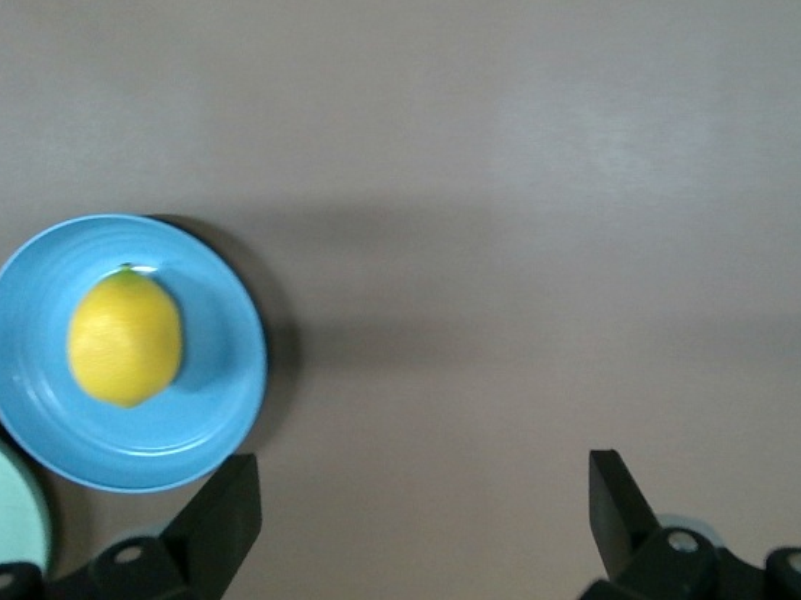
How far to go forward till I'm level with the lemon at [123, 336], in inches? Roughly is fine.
7 in
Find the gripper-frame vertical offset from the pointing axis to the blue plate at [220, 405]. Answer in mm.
74 mm down
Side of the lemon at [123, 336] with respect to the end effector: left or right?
left
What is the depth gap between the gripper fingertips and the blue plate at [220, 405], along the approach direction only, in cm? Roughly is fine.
23 cm
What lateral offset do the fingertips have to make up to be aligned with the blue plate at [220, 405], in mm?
159 mm left
